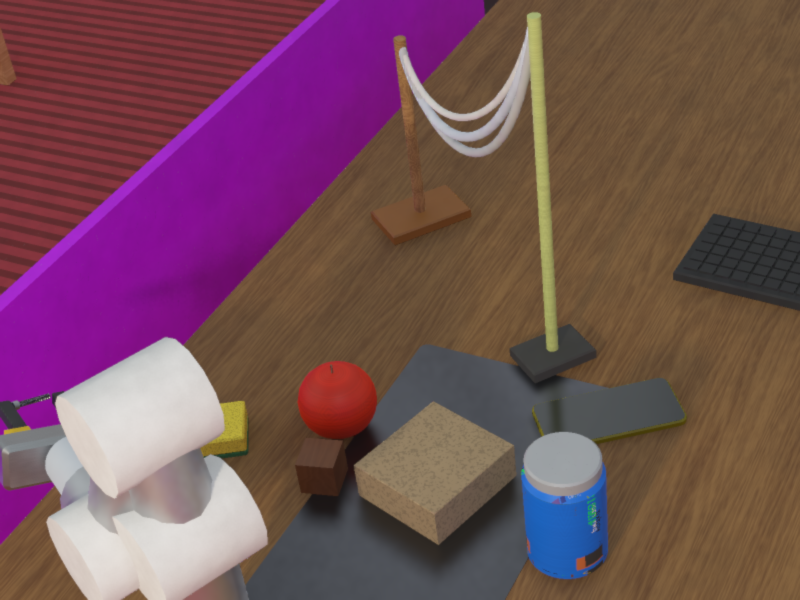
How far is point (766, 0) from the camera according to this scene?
7.097 ft

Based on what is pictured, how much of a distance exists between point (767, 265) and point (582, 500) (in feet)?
1.676

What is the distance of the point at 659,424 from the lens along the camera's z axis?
4.716ft

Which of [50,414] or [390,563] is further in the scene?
[50,414]

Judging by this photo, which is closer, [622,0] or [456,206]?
[456,206]

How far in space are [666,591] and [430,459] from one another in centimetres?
26.2

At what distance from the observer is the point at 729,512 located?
1.345 m

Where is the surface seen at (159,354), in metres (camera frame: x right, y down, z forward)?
(-0.185, 0.042, 1.072)

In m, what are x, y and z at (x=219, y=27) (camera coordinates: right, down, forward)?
(-0.524, -0.791, 4.052)

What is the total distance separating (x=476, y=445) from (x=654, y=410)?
0.201m

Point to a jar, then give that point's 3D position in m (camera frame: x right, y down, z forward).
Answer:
(565, 505), at (0.146, 0.182, 1.233)

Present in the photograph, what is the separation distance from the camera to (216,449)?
1.472 m

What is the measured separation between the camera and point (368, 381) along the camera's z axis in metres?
1.462

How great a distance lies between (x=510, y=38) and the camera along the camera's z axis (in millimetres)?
2157

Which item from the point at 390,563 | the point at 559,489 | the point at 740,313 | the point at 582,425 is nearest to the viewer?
the point at 559,489

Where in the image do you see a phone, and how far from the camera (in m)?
[613,412], 1.459 m

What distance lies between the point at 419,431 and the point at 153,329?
0.551 metres

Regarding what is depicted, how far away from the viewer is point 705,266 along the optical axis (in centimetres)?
162.5

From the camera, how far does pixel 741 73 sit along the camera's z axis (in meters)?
1.996
